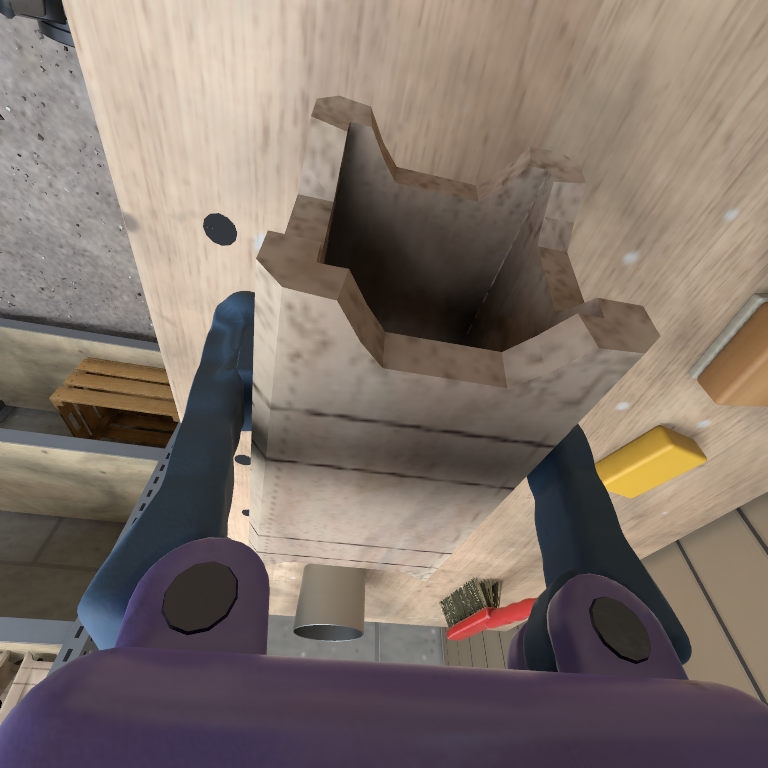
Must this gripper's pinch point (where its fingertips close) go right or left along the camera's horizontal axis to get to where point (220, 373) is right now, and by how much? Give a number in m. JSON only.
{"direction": "left", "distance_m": 0.043}

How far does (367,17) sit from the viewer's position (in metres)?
0.15

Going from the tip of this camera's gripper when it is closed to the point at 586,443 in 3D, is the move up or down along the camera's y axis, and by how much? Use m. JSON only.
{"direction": "down", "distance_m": 0.027}

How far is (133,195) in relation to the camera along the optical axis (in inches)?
7.91

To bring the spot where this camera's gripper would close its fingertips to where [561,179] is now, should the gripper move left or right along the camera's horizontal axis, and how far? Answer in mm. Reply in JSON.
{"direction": "right", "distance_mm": 39}

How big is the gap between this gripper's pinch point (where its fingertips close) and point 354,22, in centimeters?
13.9

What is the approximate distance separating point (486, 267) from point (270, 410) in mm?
81

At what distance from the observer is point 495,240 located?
0.11 m

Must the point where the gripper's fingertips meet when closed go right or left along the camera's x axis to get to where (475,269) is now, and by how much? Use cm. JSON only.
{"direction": "right", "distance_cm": 2.6}

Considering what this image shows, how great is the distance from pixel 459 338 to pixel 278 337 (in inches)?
4.11

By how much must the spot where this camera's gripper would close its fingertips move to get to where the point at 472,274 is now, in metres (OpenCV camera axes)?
(0.026, -0.024, -0.016)

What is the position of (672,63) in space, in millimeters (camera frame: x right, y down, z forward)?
(124, -138, 160)

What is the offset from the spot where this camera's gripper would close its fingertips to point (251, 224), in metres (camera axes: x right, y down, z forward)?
(-0.078, -0.080, 0.076)

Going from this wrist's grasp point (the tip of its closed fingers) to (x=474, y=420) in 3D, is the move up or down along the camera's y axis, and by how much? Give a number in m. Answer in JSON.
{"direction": "down", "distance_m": 0.018}

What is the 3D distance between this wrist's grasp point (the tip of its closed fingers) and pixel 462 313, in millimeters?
30

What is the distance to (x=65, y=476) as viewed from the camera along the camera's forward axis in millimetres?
1092

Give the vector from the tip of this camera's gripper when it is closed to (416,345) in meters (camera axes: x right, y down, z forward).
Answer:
(0.003, 0.004, -0.069)

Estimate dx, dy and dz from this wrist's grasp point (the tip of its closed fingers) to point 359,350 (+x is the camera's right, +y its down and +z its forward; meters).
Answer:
(-0.007, 0.005, -0.076)

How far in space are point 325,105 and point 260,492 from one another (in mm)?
99

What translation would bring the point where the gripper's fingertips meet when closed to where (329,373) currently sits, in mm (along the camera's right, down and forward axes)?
(-12, 9, -72)
